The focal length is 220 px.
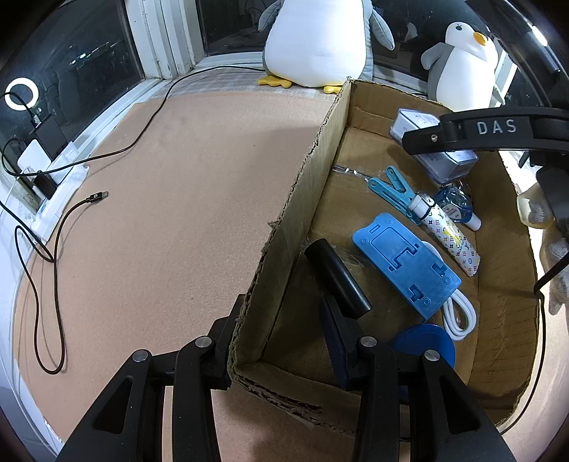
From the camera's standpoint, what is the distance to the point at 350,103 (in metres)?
0.194

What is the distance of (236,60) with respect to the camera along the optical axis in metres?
0.347

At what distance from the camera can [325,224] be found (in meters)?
0.157

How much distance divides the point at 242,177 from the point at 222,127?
0.095m

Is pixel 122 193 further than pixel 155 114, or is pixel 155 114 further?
pixel 155 114

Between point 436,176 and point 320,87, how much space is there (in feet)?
0.826

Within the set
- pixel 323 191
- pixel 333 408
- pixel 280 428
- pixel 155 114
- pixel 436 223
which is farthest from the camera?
pixel 155 114

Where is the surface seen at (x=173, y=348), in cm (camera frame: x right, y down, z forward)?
(-7.5, 7.1, 12.0)

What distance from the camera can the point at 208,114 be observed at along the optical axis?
245 millimetres

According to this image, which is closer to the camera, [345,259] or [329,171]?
[345,259]

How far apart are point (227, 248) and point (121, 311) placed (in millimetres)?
103

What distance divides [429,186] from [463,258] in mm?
79

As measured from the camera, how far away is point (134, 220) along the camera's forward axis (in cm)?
16.7

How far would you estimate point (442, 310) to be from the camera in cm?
11.6

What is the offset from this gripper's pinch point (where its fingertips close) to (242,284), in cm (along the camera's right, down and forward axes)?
(-2.8, -0.7, 1.0)

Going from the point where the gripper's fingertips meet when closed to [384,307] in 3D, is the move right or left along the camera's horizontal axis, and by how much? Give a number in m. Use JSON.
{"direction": "right", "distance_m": 0.063}

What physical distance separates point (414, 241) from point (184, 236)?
0.551 ft

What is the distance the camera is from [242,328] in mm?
71

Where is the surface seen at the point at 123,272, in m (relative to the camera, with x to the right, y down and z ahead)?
(-0.136, 0.025, 0.145)

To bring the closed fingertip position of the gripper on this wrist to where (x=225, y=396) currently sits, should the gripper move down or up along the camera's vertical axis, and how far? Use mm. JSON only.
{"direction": "down", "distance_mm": 60}

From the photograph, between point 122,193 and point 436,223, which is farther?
point 122,193

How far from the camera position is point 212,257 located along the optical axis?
150 millimetres

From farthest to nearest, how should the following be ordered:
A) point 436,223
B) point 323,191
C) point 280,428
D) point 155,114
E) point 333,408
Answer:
point 155,114 → point 323,191 → point 436,223 → point 280,428 → point 333,408

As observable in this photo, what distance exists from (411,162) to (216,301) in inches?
8.62

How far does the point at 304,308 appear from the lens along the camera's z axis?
128 millimetres

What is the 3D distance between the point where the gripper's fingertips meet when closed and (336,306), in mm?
37

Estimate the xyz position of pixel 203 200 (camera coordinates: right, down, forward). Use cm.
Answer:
(-6.9, -3.5, 17.4)
